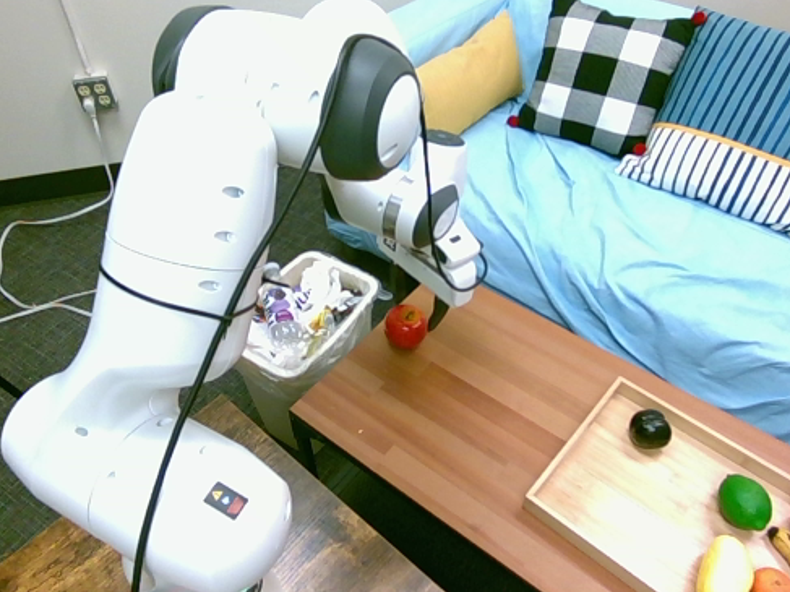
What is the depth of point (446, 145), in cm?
89.0
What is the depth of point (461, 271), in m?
0.980
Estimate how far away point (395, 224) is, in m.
0.868
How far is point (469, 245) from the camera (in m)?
0.980
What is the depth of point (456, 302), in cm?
100.2
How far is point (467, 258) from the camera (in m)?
0.973
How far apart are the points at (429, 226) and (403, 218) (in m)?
0.037
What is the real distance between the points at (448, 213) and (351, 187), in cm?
13.9
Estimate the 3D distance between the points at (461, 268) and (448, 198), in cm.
14.3
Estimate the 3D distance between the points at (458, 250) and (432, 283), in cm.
8.7
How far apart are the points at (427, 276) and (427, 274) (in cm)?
0.3
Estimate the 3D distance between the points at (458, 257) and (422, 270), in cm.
9.4
